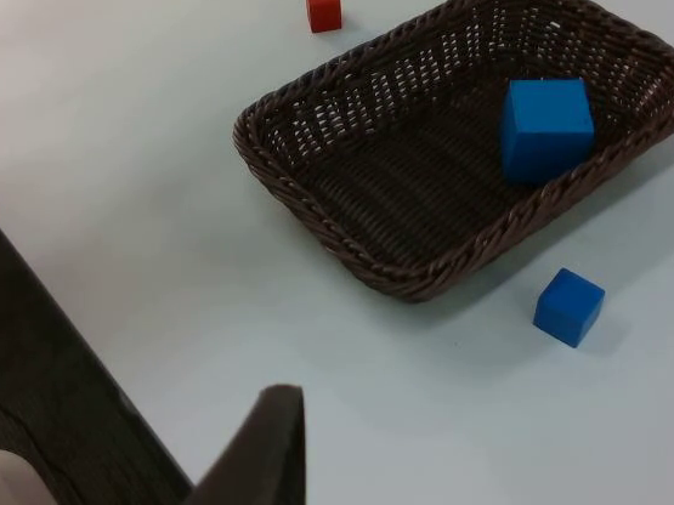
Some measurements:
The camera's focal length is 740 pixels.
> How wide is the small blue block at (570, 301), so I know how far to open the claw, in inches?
1.3 in
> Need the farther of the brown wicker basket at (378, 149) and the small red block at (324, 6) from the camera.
The small red block
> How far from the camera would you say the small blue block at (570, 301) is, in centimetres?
43.7 cm
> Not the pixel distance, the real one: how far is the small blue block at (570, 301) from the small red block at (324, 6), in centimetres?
36.3 cm
